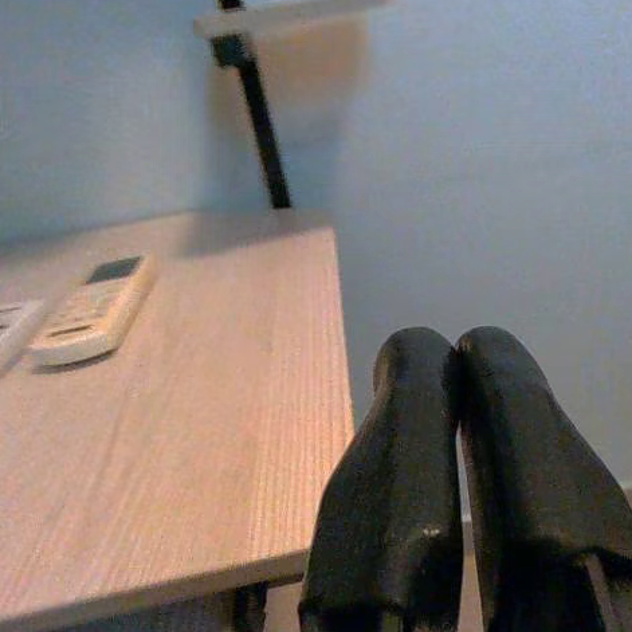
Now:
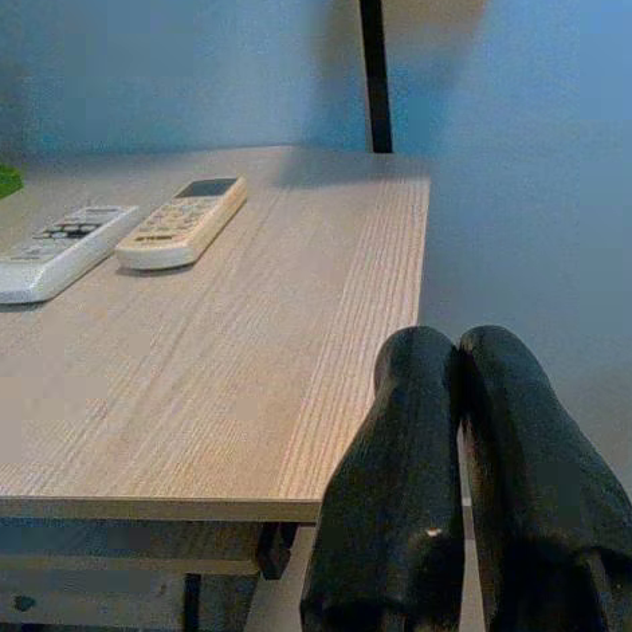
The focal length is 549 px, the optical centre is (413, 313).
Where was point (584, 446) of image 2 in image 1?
on the gripper
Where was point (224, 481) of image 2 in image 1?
[196, 554]
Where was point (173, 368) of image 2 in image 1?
[119, 457]
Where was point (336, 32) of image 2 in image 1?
[218, 102]
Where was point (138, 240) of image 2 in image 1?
[52, 336]
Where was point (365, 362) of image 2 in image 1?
[309, 416]
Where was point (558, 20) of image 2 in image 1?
[425, 72]
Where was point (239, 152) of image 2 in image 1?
[136, 227]
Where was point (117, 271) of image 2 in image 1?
[33, 371]
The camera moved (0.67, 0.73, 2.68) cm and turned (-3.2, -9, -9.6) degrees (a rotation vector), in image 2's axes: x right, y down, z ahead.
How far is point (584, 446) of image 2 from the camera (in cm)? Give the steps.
Same point in image 1: it moves with the camera, so can't triangulate
Estimated depth: about 6.8 cm
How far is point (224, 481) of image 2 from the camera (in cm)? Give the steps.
Same point in image 1: (196, 554)
Lens distortion: small
With the camera's turn undone = (196, 554) rotated by (3.2, 9, 9.6) degrees = (262, 478)
Disparity in x = 262 - 224 = 38 px
Pixels from centre = 262 - 413 = -151 px
Depth = (focal length * move right - pixels from centre * move ahead) / disparity = (549 * 0.67 - (-151) * 2.68) / 38 = (367.83 - (-404.68)) / 38 = 772.51 / 38 = 20.3 cm
